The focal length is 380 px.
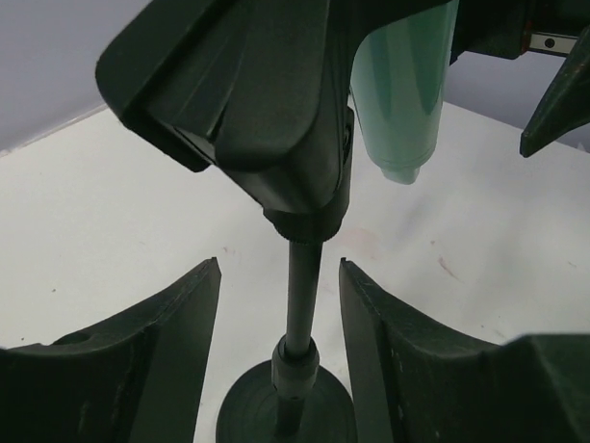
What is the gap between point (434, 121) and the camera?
14.6 centimetres

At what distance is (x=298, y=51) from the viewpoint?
2.13 inches

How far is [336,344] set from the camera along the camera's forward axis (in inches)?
13.43

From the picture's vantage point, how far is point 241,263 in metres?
0.399

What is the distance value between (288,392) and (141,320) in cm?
13.9

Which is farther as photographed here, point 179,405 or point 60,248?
point 60,248

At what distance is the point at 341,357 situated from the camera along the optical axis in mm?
333

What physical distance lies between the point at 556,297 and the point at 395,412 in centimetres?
40.8

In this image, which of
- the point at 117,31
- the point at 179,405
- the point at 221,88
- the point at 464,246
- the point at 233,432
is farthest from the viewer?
the point at 117,31

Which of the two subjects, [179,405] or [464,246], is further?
[464,246]

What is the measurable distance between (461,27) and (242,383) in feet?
1.014

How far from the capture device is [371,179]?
501mm

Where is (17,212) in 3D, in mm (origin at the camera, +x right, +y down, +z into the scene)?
(-322, -11, 434)

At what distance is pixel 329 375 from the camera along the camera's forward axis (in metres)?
0.312

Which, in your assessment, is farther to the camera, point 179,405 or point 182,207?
point 182,207

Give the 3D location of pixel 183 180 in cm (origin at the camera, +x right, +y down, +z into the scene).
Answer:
(-14.3, -5.3, 48.4)

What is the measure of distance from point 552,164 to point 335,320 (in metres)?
0.422

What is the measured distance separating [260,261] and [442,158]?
31.5 centimetres

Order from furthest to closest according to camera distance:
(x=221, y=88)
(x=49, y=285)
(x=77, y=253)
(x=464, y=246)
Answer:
1. (x=464, y=246)
2. (x=77, y=253)
3. (x=49, y=285)
4. (x=221, y=88)

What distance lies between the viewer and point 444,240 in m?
0.433

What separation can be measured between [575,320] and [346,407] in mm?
253

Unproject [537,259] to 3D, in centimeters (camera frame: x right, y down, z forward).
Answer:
(27.3, 4.3, 42.0)

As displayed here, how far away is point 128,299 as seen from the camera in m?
0.364
